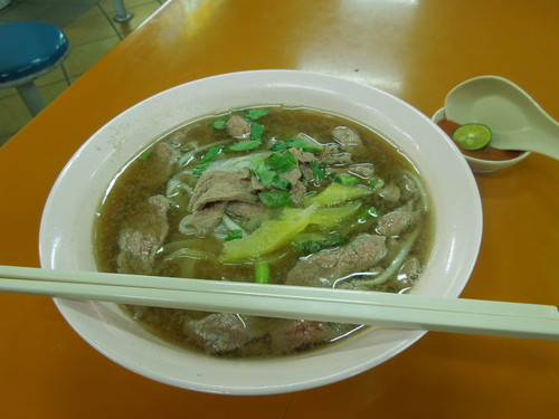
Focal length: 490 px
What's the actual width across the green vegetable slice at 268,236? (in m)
0.016 m
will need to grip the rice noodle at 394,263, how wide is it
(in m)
0.005 m
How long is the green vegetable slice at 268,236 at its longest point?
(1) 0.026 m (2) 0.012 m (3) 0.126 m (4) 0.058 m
4
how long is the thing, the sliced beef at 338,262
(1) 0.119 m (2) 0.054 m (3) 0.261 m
2
